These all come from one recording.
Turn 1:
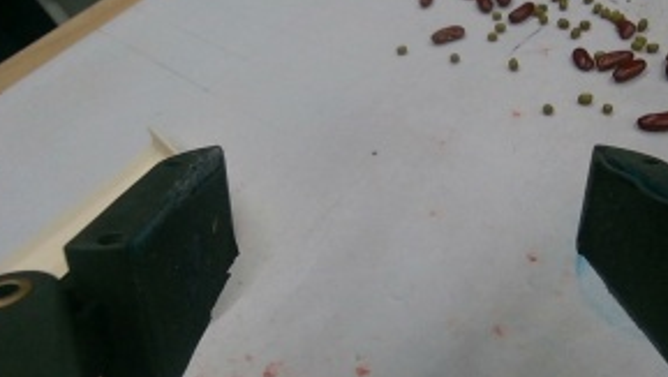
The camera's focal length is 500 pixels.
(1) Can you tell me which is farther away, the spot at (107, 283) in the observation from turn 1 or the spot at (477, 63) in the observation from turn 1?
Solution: the spot at (477, 63) in the observation from turn 1
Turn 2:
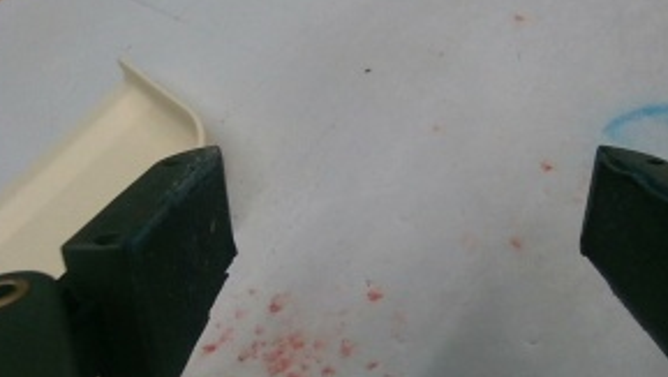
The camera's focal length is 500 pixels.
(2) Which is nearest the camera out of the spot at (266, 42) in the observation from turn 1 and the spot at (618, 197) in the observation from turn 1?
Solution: the spot at (618, 197) in the observation from turn 1
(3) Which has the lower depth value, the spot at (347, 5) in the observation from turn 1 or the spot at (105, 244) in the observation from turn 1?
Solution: the spot at (105, 244) in the observation from turn 1
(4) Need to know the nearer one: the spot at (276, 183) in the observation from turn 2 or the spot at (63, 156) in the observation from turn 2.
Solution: the spot at (276, 183) in the observation from turn 2
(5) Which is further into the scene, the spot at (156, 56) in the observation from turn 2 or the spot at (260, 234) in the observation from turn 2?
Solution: the spot at (156, 56) in the observation from turn 2
